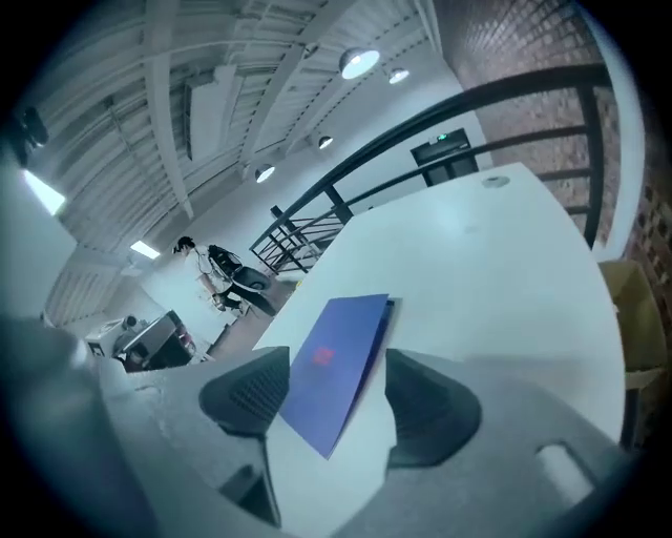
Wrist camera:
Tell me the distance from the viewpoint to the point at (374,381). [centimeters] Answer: 15.3 centimeters
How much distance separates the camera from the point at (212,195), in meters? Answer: 3.468 meters
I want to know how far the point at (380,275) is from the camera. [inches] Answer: 11.1 inches
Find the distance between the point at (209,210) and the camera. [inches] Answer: 136.9 inches
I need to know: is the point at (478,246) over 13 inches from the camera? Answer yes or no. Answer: no
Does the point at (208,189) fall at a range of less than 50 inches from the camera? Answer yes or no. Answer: no
